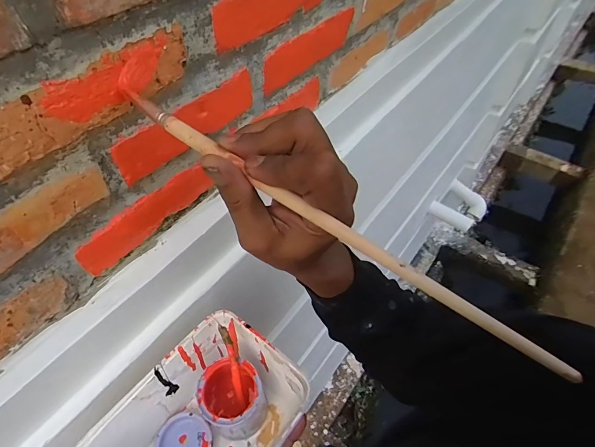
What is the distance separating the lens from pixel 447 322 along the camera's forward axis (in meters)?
0.402

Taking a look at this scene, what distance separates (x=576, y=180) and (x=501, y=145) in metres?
0.461

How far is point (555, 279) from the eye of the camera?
165.9cm

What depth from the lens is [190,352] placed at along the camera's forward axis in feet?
1.046

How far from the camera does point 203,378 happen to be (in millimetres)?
306

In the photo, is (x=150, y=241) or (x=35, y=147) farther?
(x=150, y=241)

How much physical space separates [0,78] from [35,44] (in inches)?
1.12

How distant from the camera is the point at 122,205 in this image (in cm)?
28.7

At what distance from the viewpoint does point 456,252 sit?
187.5cm

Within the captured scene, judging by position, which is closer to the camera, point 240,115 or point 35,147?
point 35,147

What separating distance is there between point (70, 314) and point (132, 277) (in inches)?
2.30

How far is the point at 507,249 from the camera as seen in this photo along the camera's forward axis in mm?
2335

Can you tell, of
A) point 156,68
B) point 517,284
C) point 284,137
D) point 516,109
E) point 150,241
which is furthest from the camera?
point 516,109

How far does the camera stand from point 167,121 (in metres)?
0.218

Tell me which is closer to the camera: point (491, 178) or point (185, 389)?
point (185, 389)

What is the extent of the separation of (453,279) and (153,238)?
1.918 meters

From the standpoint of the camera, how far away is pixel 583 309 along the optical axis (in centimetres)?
161.9

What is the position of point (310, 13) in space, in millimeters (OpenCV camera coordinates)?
(12, -224, 375)

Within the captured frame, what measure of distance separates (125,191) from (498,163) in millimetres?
2366

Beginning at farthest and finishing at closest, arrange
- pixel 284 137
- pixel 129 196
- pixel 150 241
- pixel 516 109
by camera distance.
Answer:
1. pixel 516 109
2. pixel 150 241
3. pixel 129 196
4. pixel 284 137

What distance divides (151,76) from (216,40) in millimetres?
70

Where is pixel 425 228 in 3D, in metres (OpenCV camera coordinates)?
(0.657, 0.025, 1.924)

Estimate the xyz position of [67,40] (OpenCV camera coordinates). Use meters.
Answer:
(-0.142, -0.112, 0.199)
